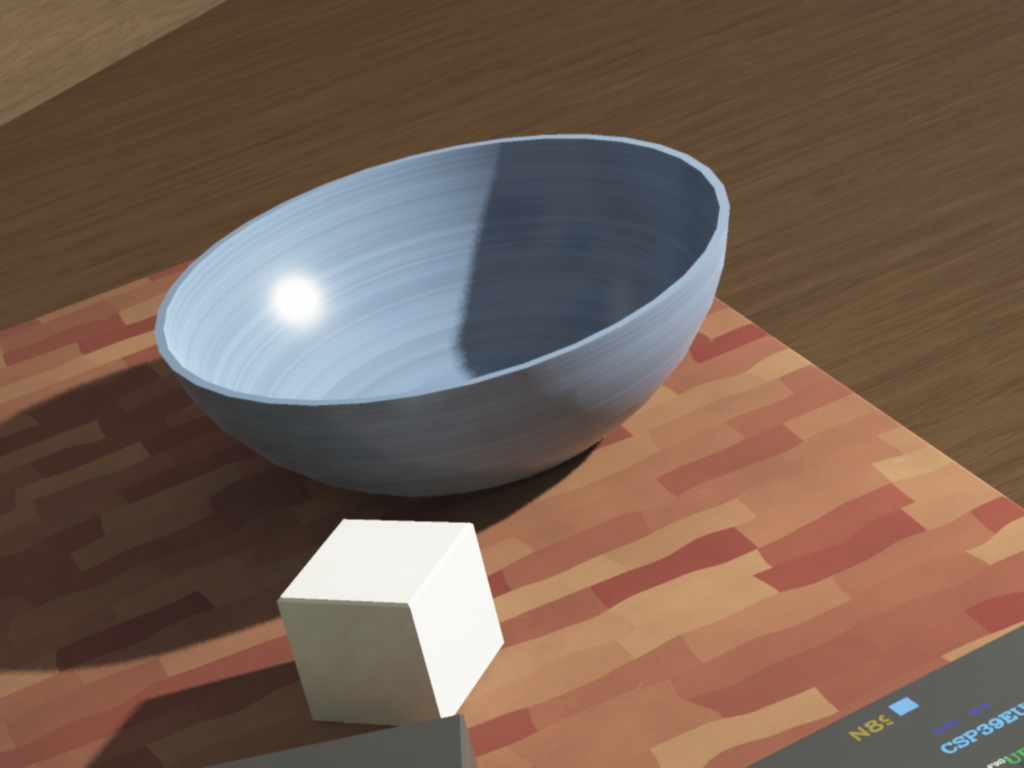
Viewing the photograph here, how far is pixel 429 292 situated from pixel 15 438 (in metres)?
0.153

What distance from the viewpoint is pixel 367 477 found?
79.5cm

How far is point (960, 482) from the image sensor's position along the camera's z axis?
0.773m

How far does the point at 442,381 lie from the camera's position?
2.933 feet

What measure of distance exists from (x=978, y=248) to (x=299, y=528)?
7.417ft

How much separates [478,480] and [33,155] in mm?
3257

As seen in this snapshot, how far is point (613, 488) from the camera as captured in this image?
0.814 m

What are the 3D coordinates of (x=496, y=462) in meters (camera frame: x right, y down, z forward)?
(-0.005, 0.023, 0.789)

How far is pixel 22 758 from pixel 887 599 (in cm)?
24.3

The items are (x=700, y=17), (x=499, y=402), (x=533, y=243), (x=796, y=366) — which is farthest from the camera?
(x=700, y=17)

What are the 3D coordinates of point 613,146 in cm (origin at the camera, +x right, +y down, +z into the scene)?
(3.4, -7.8, 89.5)

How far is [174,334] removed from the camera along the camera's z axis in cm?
84.7

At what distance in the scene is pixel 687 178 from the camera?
2.841ft

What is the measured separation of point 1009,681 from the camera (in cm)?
65.0

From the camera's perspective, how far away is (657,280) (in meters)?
0.878

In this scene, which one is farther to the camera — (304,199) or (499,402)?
(304,199)

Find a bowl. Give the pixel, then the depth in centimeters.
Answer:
(452, 311), 91.6 centimeters

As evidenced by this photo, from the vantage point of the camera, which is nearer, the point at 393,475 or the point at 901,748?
the point at 901,748
